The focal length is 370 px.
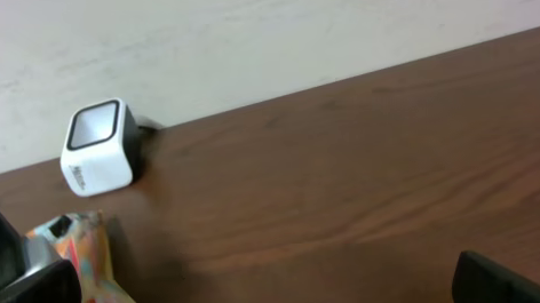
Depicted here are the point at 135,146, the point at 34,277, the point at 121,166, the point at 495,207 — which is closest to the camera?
the point at 34,277

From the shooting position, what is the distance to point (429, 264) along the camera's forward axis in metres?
0.276

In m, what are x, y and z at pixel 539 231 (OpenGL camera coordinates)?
(0.199, -0.059, -0.277)

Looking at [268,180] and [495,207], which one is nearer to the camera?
[495,207]

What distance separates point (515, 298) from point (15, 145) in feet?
2.401

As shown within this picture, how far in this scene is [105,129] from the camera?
48.5 cm

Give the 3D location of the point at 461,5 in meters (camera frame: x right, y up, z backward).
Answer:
(0.286, 0.218, -0.561)

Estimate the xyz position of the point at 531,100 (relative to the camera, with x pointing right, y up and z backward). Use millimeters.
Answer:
(294, 58, -423)

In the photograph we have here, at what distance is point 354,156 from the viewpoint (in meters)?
0.417

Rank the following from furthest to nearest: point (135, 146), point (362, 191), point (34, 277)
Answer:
point (135, 146), point (362, 191), point (34, 277)

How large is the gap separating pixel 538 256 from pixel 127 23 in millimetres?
548

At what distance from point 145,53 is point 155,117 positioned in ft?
0.350

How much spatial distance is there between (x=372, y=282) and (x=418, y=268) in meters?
0.036

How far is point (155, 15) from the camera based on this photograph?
534 mm

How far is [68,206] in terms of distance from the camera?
482 millimetres

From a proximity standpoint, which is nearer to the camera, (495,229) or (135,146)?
(495,229)

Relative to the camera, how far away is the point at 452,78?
514 millimetres

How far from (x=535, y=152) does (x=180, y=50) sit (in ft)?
1.526

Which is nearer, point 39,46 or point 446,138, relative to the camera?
point 446,138

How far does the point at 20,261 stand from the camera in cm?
16.5

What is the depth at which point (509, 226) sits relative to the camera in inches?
11.31

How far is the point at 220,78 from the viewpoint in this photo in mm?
588

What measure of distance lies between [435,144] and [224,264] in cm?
25.1
